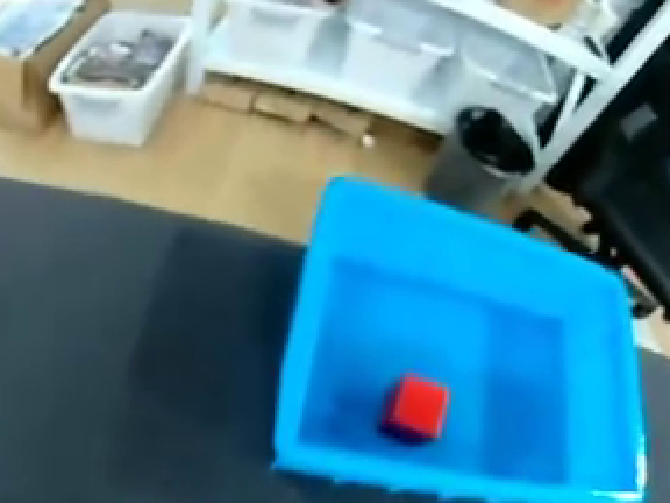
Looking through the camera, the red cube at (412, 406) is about 10.5 inches away.
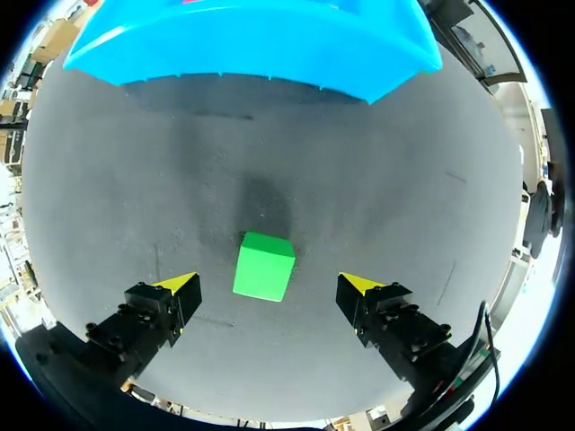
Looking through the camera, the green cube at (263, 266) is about 3.6 inches away.
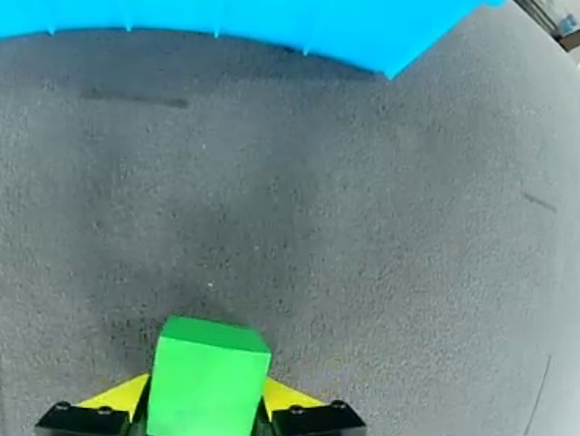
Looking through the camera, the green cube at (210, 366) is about 2.8 inches away.
